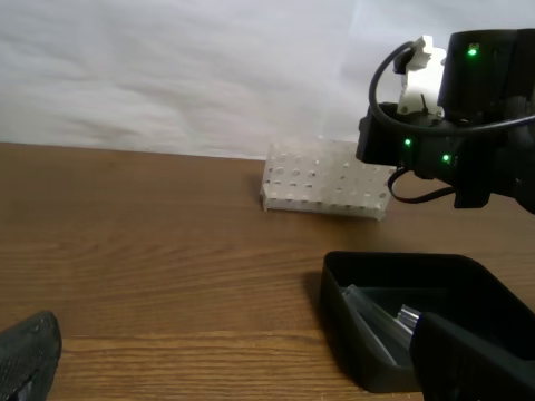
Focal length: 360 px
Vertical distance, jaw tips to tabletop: 18.0 cm
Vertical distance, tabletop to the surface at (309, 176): 6.0 cm
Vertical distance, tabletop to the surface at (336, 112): 10.1 cm
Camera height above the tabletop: 25.9 cm
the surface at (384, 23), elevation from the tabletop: 25.0 cm
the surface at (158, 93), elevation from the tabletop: 10.4 cm
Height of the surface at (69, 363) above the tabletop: 0.0 cm
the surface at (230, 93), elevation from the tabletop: 11.5 cm
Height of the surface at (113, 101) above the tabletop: 8.3 cm
